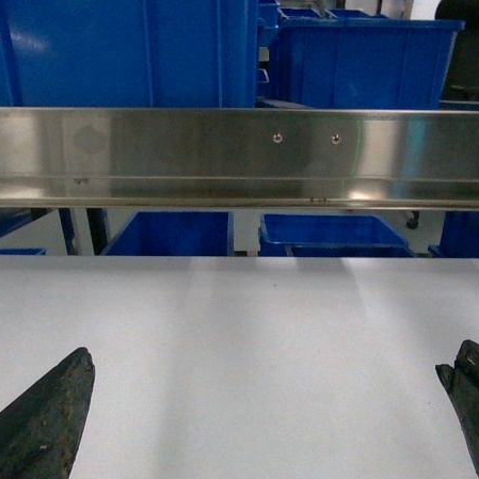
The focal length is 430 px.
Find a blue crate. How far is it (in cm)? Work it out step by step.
Location: (349, 59)
Endpoints: (269, 55), (447, 65)
Size in pixels = sqrt((447 - 269)^2 + (65 - 55)^2) = 178 px
True size: about 34.9 cm
Distance = focal length * true size / size in pixels = 430 * 34.9 / 178 = 84.3 cm
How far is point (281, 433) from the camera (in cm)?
31.7
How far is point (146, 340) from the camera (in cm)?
40.0
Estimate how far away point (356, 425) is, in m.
0.32
